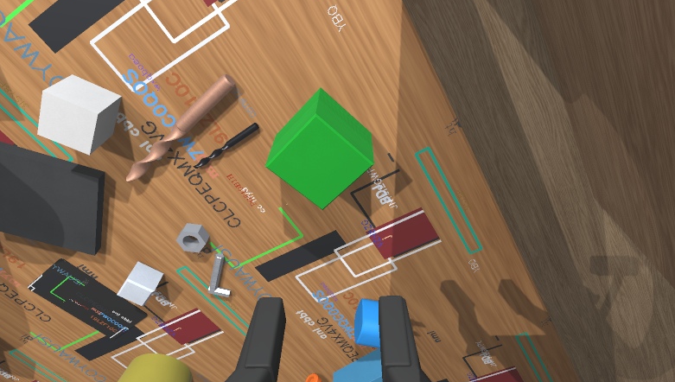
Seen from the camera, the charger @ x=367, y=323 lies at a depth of 0.332 m.
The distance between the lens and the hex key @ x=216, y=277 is 0.343 m.
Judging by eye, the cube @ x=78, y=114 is 0.244 m from the camera.
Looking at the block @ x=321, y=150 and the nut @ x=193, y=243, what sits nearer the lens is the block.
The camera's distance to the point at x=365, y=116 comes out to 0.271 m.
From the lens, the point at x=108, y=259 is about 0.343 m away.
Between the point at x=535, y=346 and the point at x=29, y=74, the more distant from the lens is the point at x=535, y=346.
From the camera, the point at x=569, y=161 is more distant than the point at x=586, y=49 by 0.332 m.
